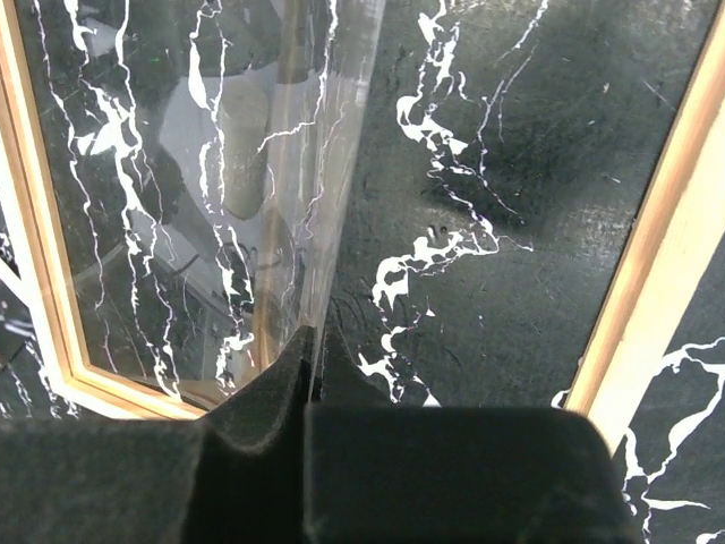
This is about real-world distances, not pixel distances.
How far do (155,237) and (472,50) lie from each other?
0.617ft

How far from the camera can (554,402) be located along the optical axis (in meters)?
0.218

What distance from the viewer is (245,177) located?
0.750ft

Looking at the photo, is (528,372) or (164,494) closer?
(164,494)

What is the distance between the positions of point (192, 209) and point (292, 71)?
0.091 metres

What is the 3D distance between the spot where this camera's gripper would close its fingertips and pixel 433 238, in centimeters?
8.0

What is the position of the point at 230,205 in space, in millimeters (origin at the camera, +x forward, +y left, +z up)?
(239, 65, 32)

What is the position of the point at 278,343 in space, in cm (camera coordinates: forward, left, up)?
(26.5, 4.6, -3.9)

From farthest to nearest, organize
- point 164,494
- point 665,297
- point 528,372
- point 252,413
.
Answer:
point 528,372 → point 665,297 → point 252,413 → point 164,494

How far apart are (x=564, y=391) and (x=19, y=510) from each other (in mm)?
218

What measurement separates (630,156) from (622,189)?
1.1 centimetres

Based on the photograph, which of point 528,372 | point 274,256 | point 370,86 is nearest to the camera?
point 370,86

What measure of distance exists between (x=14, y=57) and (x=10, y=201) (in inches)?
3.06

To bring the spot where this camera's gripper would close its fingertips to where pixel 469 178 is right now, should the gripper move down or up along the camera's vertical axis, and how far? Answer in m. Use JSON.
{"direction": "up", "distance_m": 0.055}

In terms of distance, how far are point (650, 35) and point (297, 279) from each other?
168 millimetres

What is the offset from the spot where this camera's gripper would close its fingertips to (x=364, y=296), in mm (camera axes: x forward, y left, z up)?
(84, -15, 8)

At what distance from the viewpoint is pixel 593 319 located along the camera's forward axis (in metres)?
0.197

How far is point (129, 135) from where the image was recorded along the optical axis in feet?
0.797

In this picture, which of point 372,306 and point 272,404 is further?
point 372,306

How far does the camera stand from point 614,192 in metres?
0.175

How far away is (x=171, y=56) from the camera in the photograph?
0.709 feet

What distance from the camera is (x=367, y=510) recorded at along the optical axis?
0.096 feet

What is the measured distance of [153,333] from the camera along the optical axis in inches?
11.82

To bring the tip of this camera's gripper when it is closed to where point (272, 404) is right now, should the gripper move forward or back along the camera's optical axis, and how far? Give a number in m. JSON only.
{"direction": "back", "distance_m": 0.065}

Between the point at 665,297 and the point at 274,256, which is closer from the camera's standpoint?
the point at 665,297

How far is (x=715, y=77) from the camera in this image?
0.146m

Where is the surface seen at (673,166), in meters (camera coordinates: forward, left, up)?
(0.161, -0.100, 0.034)
